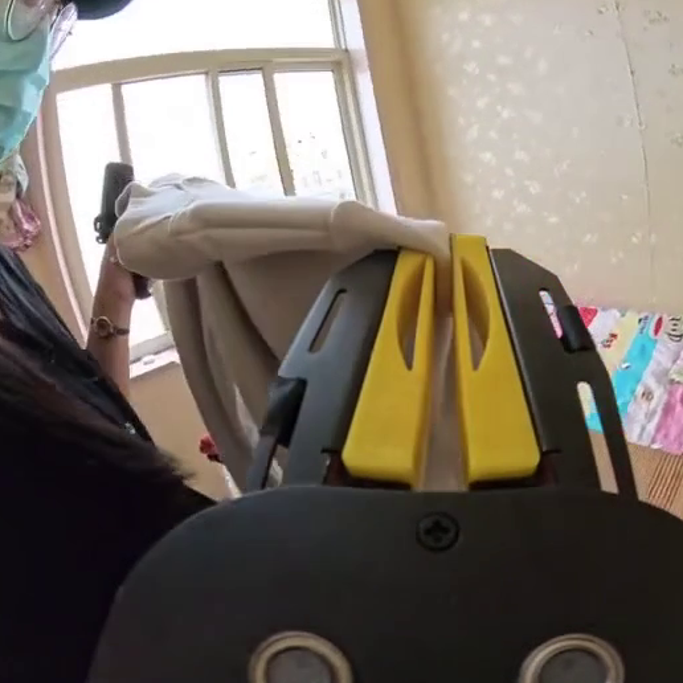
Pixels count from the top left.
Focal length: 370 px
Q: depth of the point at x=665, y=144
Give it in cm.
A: Roughly 92.9 cm.
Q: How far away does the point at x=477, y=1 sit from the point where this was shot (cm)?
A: It's roughly 126.2 cm from the lens.
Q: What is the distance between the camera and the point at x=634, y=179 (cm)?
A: Looks like 111.0 cm.
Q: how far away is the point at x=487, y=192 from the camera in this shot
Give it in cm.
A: Estimated at 182.9 cm.
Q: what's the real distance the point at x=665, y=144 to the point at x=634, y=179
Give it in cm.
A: The distance is about 20.5 cm.
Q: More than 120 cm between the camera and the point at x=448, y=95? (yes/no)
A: Yes
